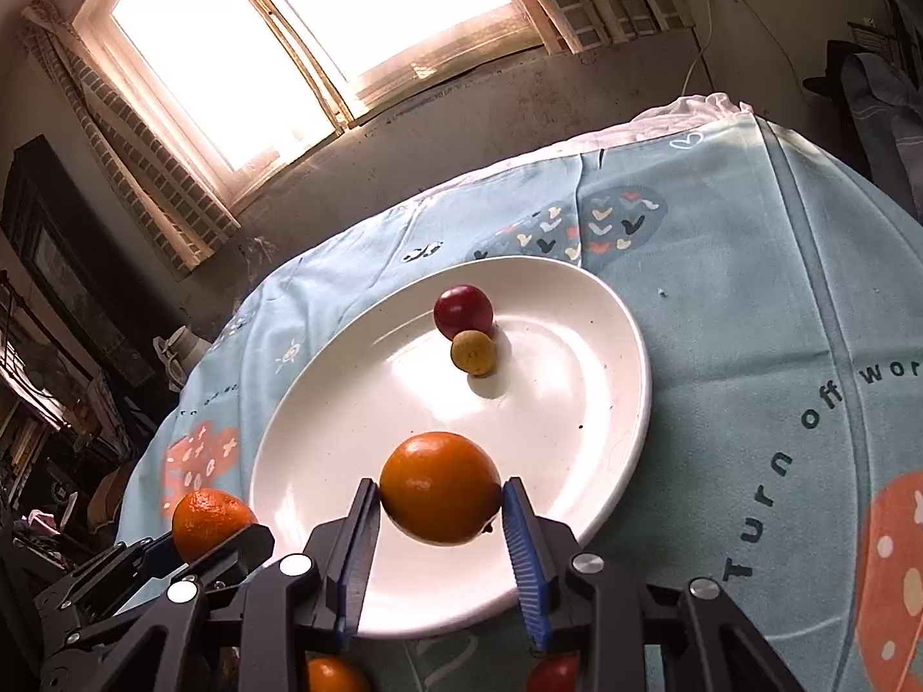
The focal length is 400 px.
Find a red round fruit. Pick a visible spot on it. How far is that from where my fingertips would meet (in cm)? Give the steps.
Where the fingertips would meet: at (447, 498), depth ≈ 12.9 cm
Red round fruit: at (462, 306), depth ≈ 25.3 cm
Ahead = object depth - fingertip depth = 25.3 - 12.9 = 12.4 cm
Right of the fingertips ≈ 1.0 cm
Down from the fingertips ≈ -8.9 cm
Total distance = √(ahead² + right² + down²) = √(12.4² + 1.0² + (-8.9)²) = 15.3 cm
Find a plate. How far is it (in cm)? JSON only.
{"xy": [559, 418], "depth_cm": 19.9}
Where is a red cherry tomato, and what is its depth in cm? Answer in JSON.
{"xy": [552, 680], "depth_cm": 10.7}
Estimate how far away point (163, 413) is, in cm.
156.6
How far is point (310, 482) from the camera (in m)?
0.258
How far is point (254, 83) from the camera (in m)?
0.776
